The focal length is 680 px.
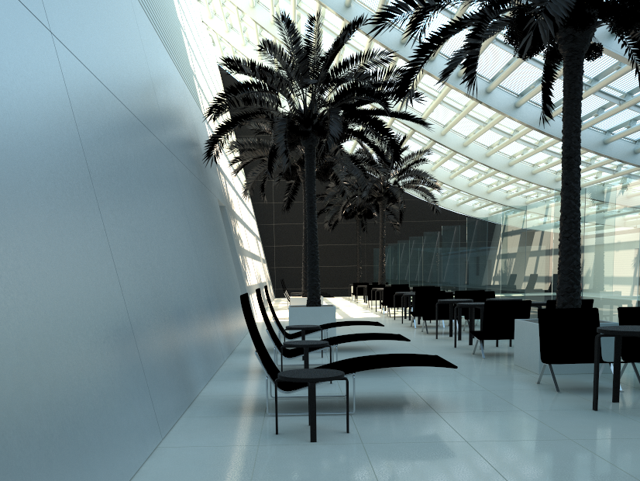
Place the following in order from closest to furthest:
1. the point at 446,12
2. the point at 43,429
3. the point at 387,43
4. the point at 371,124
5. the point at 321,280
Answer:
the point at 43,429 < the point at 371,124 < the point at 446,12 < the point at 387,43 < the point at 321,280

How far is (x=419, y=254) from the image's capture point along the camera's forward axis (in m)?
25.8

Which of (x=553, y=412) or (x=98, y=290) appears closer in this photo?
(x=98, y=290)

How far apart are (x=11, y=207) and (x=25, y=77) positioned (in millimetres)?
1256

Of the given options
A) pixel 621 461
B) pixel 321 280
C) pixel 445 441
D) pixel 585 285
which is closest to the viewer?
pixel 621 461

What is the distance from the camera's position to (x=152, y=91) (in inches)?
401

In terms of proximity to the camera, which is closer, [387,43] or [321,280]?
[387,43]

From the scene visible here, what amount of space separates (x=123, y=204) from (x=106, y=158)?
432 mm

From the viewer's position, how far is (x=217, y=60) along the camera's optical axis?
39.3 m

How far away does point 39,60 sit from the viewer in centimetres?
492

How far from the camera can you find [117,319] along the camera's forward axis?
197 inches

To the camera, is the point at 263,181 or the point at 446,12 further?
the point at 263,181

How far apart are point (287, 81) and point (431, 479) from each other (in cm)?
1220

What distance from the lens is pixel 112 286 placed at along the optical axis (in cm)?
513

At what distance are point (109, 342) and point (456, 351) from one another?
7.78m

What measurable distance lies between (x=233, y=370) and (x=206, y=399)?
7.45 ft

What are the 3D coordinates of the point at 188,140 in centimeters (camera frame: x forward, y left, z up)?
(1354, 256, 191)

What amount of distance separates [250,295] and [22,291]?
16.3 m

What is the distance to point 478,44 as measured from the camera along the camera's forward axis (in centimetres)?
835

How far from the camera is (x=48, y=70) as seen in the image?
5.06 m

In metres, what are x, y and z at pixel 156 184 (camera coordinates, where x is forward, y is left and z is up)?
(8.38, 2.00, 0.67)

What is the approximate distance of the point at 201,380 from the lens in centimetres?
782

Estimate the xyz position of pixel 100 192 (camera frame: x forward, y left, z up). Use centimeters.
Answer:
(556, 178, 38)
